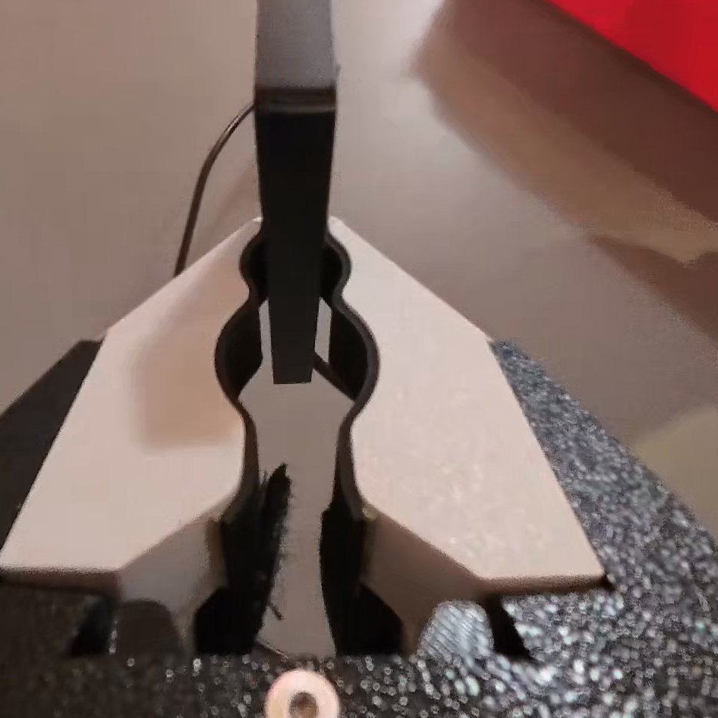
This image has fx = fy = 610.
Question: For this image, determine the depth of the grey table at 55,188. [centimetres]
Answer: 32cm.

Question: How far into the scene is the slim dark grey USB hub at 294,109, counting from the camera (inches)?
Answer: 3in.

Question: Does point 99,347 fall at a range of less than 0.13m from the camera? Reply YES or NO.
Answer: YES.

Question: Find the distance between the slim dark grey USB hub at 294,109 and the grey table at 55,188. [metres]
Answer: 0.30m.

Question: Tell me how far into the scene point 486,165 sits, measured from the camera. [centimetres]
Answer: 36cm.

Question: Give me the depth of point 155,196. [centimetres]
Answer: 32cm.

